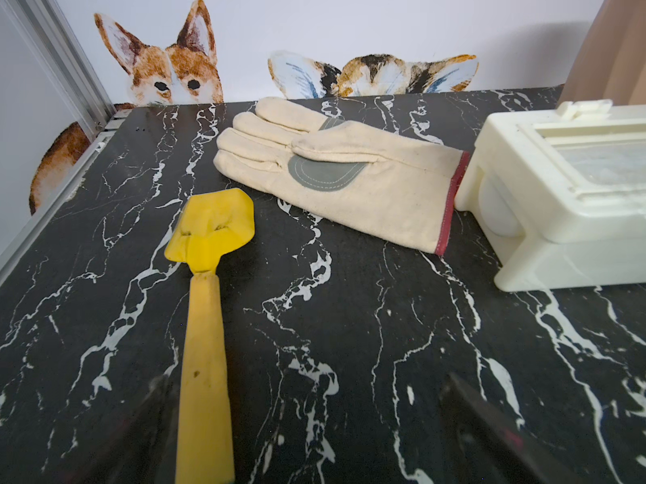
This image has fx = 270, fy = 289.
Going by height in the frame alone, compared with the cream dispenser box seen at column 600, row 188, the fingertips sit lower.
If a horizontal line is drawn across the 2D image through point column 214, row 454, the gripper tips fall above it.
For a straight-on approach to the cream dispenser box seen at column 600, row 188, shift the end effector 0.144 m right and 0.048 m up.
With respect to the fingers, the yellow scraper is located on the left.
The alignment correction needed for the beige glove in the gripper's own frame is 0.037 m right and 0.018 m up.
